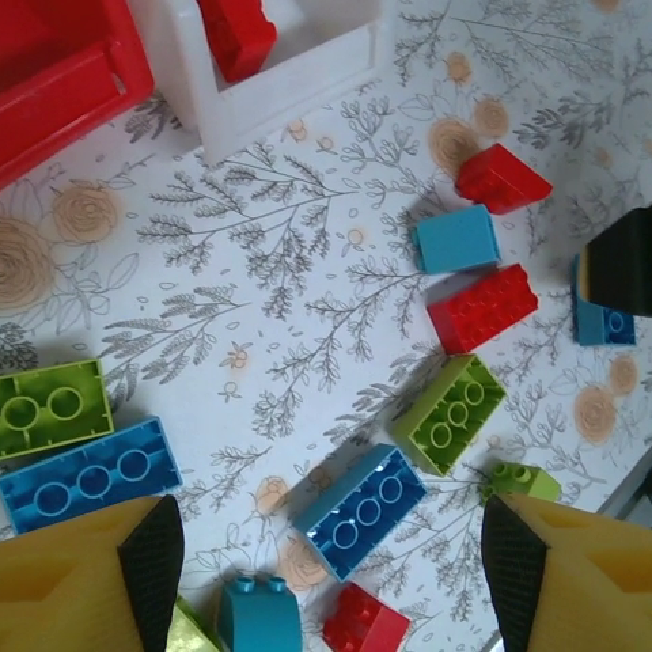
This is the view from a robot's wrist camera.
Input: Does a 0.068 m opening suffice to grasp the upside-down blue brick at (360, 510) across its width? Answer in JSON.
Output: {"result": true}
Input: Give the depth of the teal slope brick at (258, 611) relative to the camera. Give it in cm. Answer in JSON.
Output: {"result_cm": 23.3}
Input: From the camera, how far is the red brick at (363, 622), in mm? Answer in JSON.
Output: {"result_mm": 247}
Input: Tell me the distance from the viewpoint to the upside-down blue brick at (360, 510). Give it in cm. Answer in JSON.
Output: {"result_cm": 26.6}
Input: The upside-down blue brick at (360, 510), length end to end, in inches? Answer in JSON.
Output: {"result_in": 2.5}
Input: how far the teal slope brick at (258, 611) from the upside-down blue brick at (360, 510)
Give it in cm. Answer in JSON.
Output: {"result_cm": 6.7}
